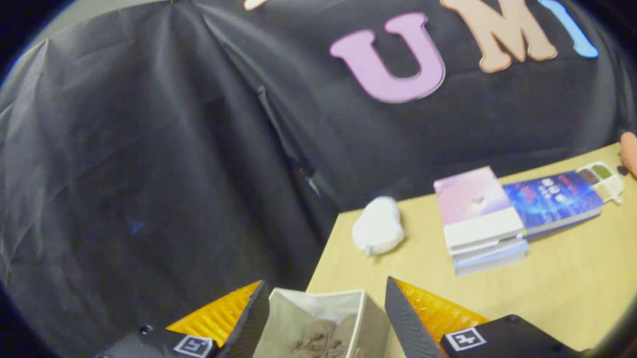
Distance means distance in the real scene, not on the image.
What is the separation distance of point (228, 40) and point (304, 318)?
0.957 m

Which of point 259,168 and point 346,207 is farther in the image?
point 346,207

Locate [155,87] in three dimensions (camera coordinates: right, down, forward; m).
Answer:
(-0.454, -0.301, 0.492)

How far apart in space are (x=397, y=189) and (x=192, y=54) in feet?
2.964

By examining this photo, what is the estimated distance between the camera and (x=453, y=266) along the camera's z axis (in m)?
0.421

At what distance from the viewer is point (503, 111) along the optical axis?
0.526 metres

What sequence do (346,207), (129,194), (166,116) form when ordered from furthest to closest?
(346,207), (166,116), (129,194)

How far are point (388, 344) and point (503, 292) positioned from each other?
0.823 ft

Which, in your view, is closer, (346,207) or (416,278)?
(416,278)

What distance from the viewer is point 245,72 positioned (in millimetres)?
710

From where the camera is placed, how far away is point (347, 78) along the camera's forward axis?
2.134ft

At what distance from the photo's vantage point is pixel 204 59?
24.31 inches

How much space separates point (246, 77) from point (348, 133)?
41.7 centimetres

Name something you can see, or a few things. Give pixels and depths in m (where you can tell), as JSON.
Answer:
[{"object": "worktop", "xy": [566, 280]}, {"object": "open storage box", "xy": [365, 352], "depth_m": 0.240}]

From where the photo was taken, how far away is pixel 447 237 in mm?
391

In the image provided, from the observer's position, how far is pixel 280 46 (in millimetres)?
629

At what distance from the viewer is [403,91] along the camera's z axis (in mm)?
621

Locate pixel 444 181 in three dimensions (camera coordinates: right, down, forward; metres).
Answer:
(0.330, 0.001, 0.559)
